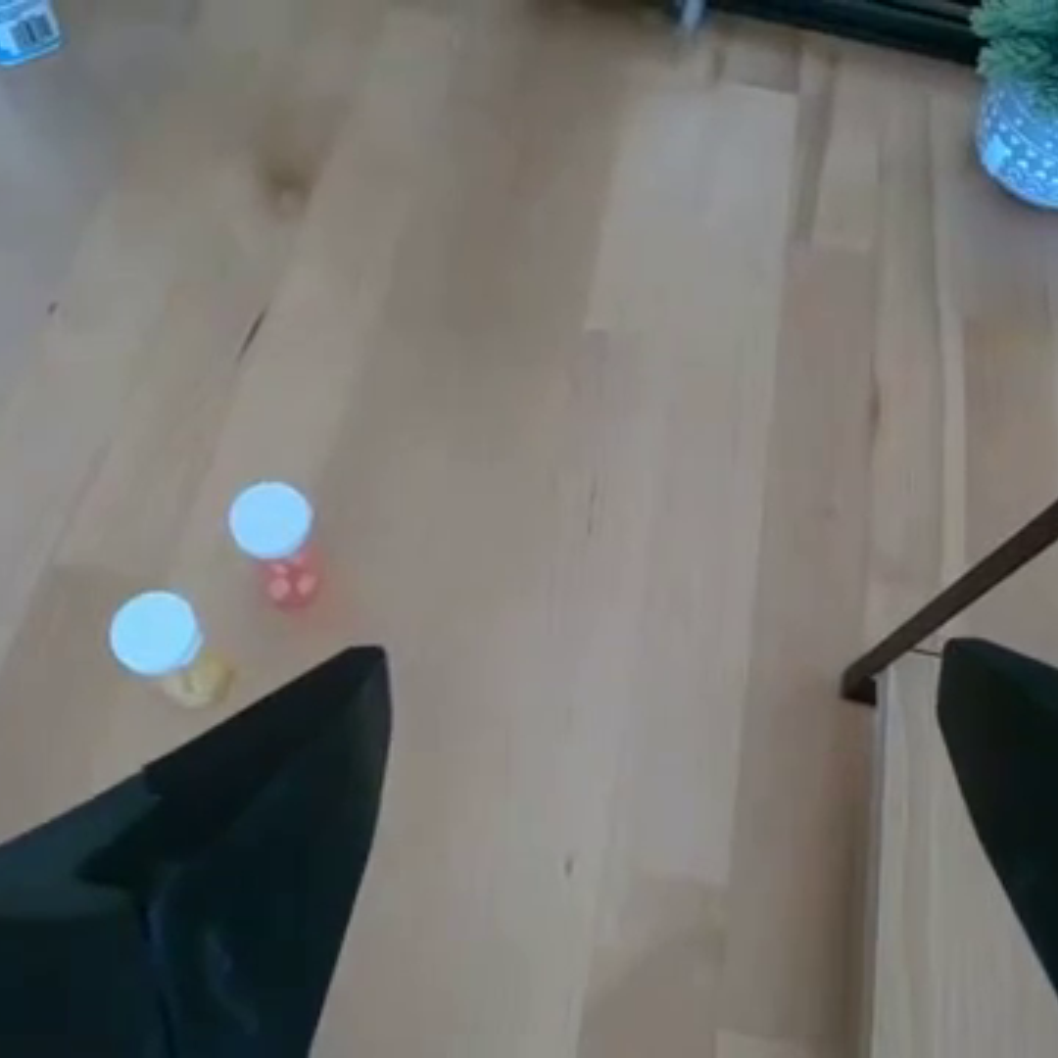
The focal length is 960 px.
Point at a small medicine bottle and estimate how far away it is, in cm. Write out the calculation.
Position in the image: (160, 650)
Edges: (145, 677), (199, 623)
Size in the image = sqrt((199 - 145)**2 + (677 - 623)**2) = 76 px
Real size ~ 2.3 cm
Depth = focal length * real size / size in the image = 960 * 2.3 / 76 = 29.1 cm
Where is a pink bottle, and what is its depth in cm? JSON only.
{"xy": [271, 512], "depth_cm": 32.8}
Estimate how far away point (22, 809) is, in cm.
33.1
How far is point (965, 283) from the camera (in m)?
0.494
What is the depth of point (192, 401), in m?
0.410
